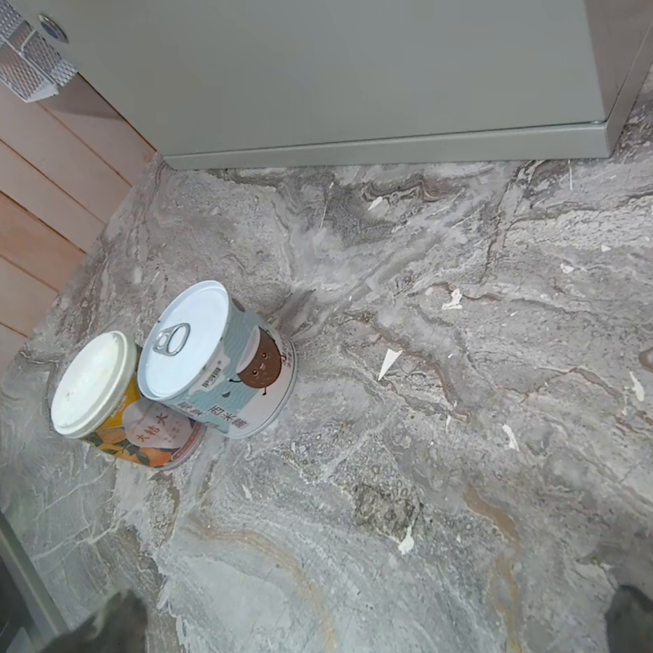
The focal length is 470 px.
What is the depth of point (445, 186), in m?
0.315
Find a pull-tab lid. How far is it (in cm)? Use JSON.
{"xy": [181, 346], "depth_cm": 27.3}
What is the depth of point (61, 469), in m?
0.404
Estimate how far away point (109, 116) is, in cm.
69.0
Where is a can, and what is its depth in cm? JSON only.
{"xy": [218, 364], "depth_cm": 26.0}
